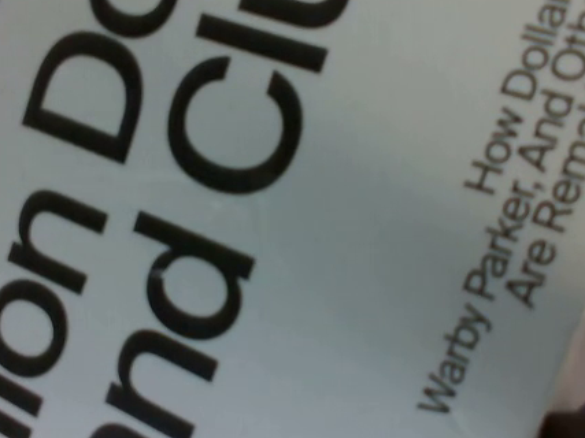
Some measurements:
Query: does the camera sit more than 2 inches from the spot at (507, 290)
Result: Yes
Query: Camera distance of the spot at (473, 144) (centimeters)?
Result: 10.8 centimeters
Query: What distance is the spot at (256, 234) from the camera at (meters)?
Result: 0.115 meters
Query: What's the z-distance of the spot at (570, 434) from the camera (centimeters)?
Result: 10.9 centimeters
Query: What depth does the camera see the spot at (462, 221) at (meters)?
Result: 0.108 meters
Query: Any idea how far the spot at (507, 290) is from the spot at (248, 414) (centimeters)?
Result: 3.9 centimeters
